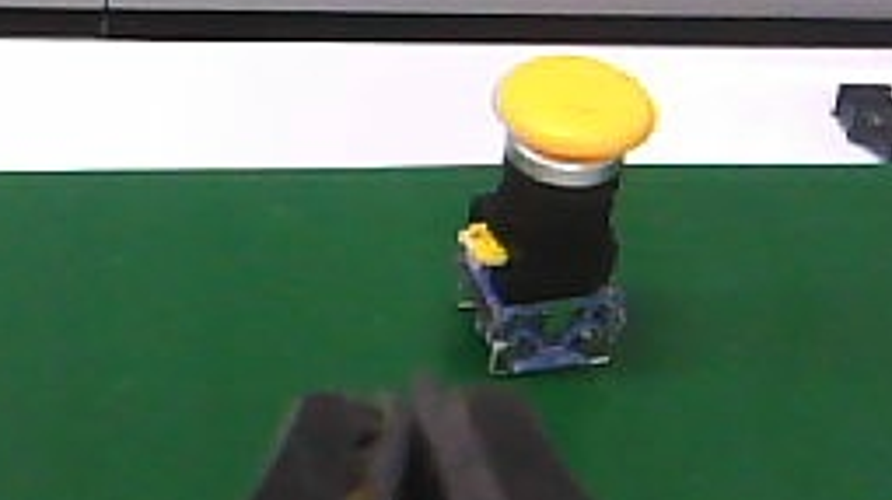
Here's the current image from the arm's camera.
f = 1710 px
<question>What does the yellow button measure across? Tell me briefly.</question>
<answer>Maybe 3.7 centimetres.</answer>
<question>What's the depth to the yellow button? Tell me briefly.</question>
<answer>Its depth is about 39.6 centimetres.</answer>
